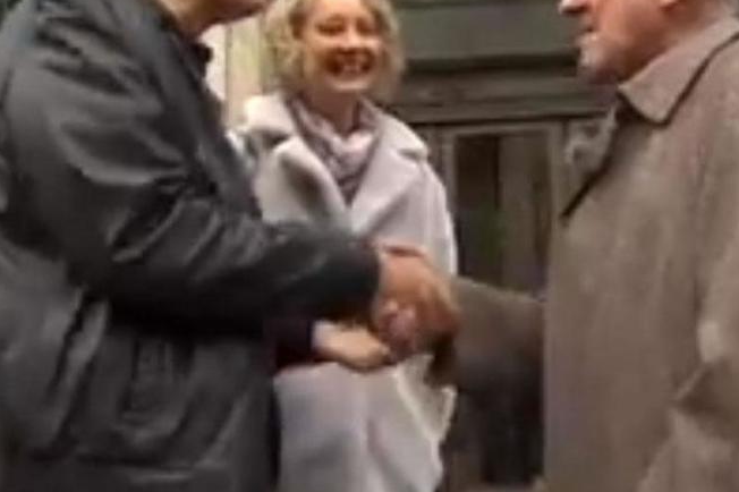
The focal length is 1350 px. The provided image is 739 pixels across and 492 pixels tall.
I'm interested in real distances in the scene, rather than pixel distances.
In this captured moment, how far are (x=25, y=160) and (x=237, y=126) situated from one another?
2.73 feet

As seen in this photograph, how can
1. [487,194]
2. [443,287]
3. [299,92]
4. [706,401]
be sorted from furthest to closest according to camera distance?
[487,194]
[299,92]
[443,287]
[706,401]

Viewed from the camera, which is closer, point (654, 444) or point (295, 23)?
point (654, 444)

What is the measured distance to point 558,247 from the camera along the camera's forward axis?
2.01 metres

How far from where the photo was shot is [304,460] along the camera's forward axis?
2.26m

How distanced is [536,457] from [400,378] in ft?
1.30

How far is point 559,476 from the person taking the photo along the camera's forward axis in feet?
6.35

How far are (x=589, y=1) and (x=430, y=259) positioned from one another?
50cm

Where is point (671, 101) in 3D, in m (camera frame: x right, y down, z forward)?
(0.41, -0.20, 1.82)

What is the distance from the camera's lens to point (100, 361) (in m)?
1.67

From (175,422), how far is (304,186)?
74 cm

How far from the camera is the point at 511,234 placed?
25.5 feet

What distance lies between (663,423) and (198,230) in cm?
64

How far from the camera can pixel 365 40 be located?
2437 millimetres

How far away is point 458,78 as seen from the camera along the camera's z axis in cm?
805

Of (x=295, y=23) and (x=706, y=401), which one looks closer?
(x=706, y=401)

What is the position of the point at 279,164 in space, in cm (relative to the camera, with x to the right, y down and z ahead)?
(-15, -14, 233)

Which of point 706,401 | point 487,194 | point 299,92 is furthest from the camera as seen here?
point 487,194

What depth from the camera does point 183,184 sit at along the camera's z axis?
5.64ft

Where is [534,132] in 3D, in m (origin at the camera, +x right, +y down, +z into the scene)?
(0.97, -0.67, 7.95)

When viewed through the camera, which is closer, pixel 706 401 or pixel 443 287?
pixel 706 401

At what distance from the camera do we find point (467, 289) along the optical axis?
2.23 metres

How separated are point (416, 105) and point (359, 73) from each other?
18.6 ft
